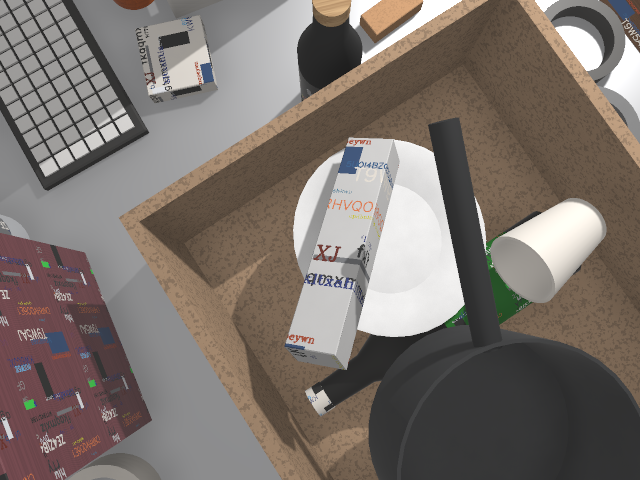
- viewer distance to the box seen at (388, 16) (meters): 0.674
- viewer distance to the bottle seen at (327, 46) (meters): 0.507
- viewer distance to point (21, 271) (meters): 0.498
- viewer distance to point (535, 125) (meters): 0.621
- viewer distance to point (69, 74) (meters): 0.673
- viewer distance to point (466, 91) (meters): 0.685
